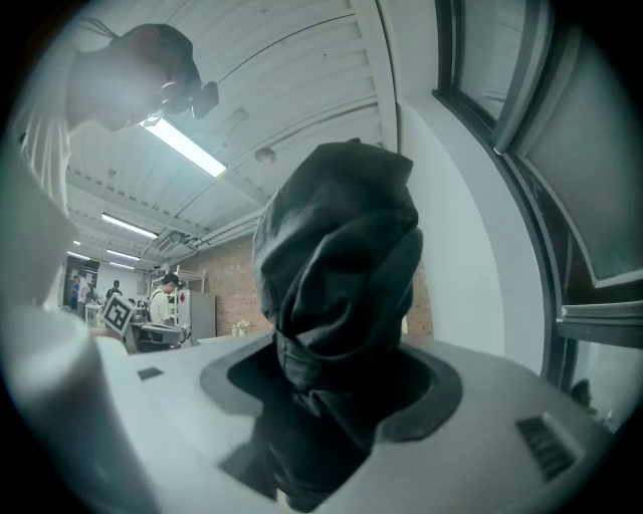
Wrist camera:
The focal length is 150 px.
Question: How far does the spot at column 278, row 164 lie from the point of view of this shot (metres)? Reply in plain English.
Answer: The spot at column 278, row 164 is at a depth of 1.68 m.

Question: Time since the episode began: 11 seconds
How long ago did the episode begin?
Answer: The episode began 11 seconds ago.

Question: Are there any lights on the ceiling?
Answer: Yes, there are.

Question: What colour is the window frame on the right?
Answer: The window frame is dark grey or black.

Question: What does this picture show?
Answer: A fisheye view of an indoor workspace with a bundle of dark fabric in the middle, a window on the right and people working in the background.

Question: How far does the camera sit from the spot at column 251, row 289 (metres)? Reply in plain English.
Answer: The camera is separated from the spot at column 251, row 289 by 2.25 m.

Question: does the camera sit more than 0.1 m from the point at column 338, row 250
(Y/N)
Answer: N

